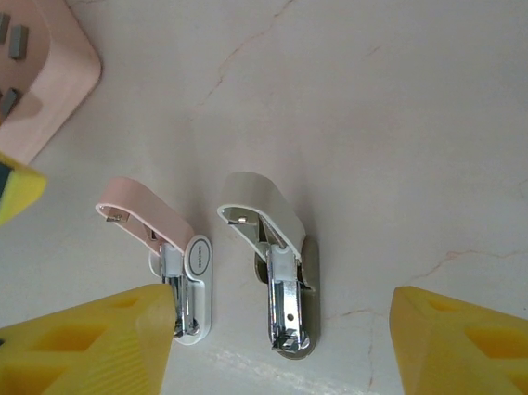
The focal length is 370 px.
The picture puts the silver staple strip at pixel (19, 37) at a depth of 29 centimeters.
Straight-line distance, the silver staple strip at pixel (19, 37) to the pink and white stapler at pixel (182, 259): 24 centimeters.
